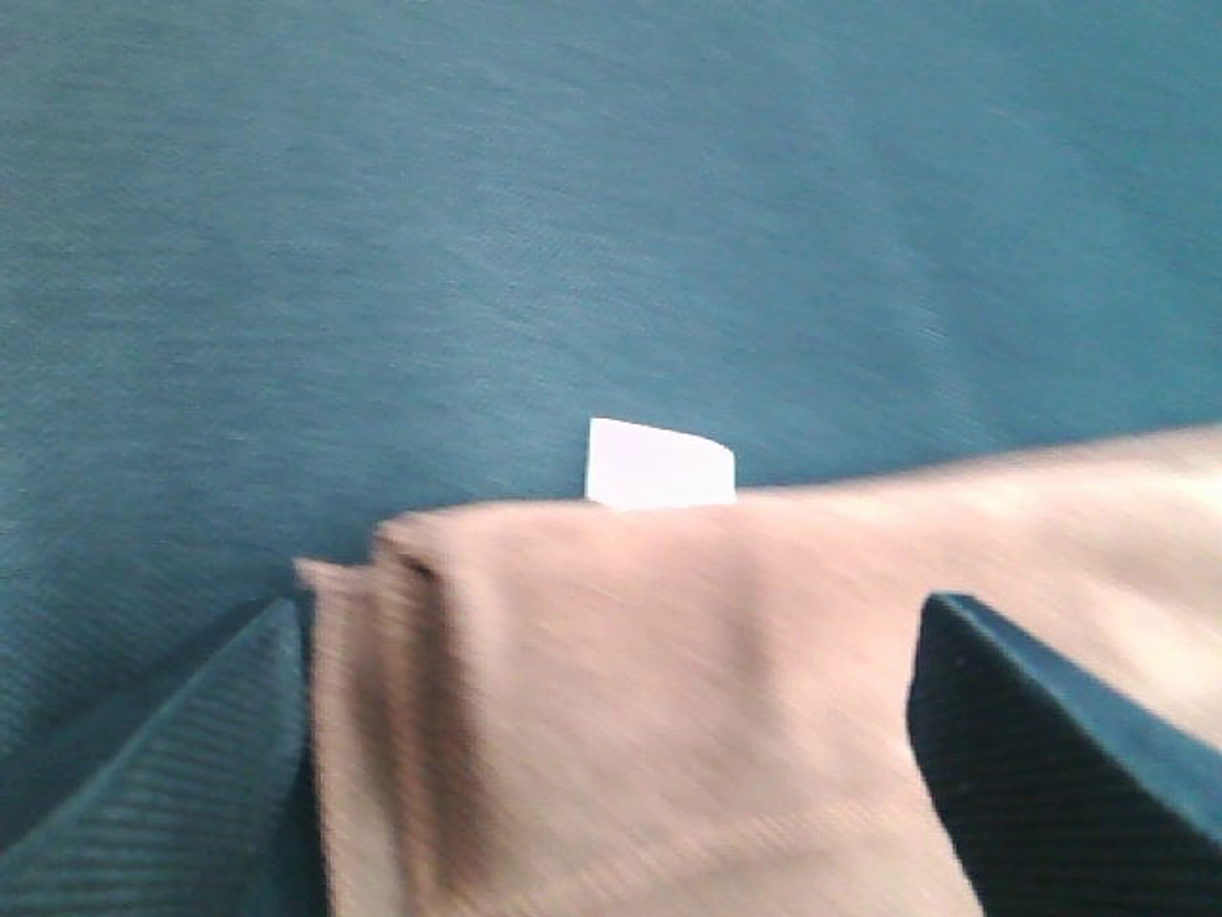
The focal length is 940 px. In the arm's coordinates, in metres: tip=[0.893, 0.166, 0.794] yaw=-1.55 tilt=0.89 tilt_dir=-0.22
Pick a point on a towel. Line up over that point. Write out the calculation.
Towel: pixel (587, 707)
Going straight down, the gripper lands at: (519, 727)
Error right in the image ≈ 0.012 m
Error up in the image ≈ 0.004 m
Image right, in the arm's axes = (cos(yaw), sin(yaw)) = (cos(-1.55), sin(-1.55)) = (0.021, -1.000)
Image up, in the arm's axes = (-sin(yaw), cos(yaw)) = (1.000, 0.021)
Move = error right × image right + error up × image up = 0.012 × (0.021, -1.000) + 0.004 × (1.000, 0.021) = (0.004, -0.012) m
New position = tip + move = (0.893, 0.166) + (0.004, -0.012) = (0.897, 0.154) m
Length of the move = √(0.004² + (-0.012)²) = 0.013 m
Lined up already (within 0.02 m)? 0.013 < 0.02, so yes
